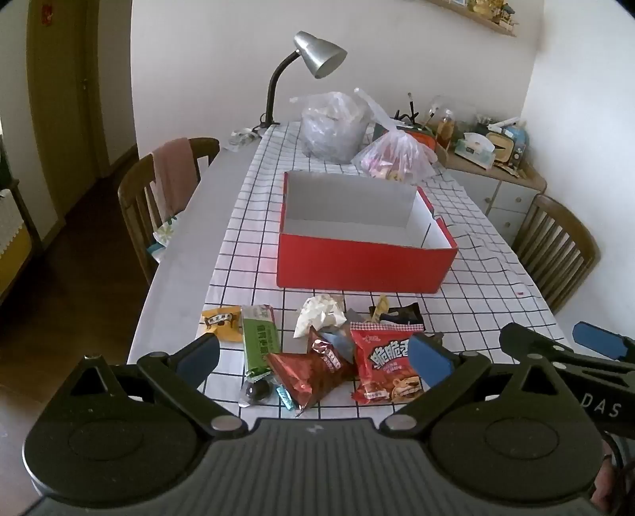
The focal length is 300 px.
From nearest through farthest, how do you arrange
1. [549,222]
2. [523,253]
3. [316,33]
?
[316,33] → [549,222] → [523,253]

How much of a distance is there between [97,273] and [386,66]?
6.214 ft

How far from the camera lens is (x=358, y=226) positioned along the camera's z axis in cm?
63.5

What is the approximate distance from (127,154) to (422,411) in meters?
3.42

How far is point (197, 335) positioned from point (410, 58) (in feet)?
4.20

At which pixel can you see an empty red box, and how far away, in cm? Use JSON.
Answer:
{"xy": [365, 270], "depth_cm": 45.2}

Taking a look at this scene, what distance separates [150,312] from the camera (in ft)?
1.33

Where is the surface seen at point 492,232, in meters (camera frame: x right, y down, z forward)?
(0.484, -0.086, 0.699)

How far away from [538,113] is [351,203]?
1.28 metres

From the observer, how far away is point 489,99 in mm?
1099

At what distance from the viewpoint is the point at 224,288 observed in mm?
463

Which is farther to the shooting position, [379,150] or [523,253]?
[523,253]

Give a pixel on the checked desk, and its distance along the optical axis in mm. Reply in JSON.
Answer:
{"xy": [476, 285], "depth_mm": 537}

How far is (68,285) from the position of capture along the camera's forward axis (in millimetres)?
1338

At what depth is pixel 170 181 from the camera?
2.833ft

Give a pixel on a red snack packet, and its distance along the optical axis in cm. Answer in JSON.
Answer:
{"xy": [387, 367], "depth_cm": 34.5}

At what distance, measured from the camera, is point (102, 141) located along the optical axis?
2074mm

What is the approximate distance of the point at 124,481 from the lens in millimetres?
35

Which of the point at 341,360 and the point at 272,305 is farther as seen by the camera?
the point at 272,305

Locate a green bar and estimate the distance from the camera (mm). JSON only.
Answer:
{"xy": [260, 341], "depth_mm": 376}

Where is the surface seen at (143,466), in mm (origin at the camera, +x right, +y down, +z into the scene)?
(-33, 39, 40)
